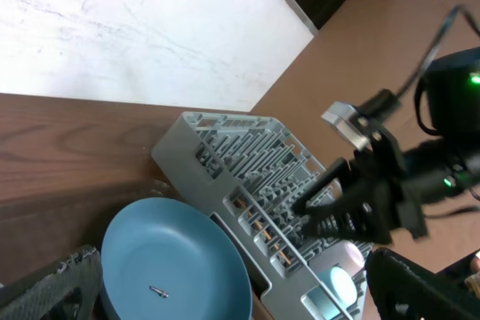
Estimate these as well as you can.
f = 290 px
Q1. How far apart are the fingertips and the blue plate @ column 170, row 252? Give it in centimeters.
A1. Looks like 32.8cm.

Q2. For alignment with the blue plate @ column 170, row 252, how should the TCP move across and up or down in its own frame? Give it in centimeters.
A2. Go 8.8cm left and 21.7cm down.

